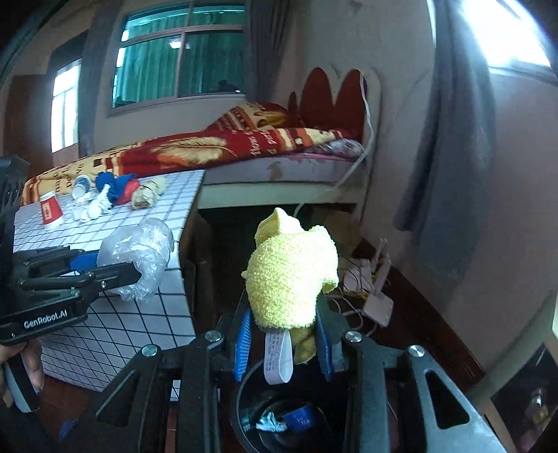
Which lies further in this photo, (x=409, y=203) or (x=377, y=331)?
(x=377, y=331)

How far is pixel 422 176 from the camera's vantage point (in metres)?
0.49

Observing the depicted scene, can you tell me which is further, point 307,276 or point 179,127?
point 179,127

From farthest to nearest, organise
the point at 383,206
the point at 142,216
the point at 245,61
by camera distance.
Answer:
the point at 245,61, the point at 383,206, the point at 142,216

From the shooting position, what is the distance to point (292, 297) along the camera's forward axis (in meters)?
0.09

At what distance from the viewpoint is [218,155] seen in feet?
2.30

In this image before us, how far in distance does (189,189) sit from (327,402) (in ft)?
1.94

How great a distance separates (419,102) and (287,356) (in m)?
0.91

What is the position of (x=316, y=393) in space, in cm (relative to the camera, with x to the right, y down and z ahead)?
(8.1, 35.3, 39.7)

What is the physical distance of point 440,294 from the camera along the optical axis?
23.44 inches

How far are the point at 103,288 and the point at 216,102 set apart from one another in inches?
88.59

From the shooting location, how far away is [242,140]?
0.73 m

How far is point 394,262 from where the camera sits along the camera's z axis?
845mm

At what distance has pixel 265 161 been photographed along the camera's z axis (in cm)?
77.4

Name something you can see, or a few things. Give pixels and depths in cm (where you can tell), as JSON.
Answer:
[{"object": "bag", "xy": [140, 250], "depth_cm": 13.3}, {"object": "yellow cloth", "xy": [289, 275], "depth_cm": 9.4}, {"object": "bed", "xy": [244, 142], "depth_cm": 73.1}, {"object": "red cup", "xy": [51, 210]}]

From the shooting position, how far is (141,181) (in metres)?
0.56

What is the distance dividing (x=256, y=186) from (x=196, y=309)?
0.51 meters

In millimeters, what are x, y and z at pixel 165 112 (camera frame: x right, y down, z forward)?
(-1173, -1298, 1642)
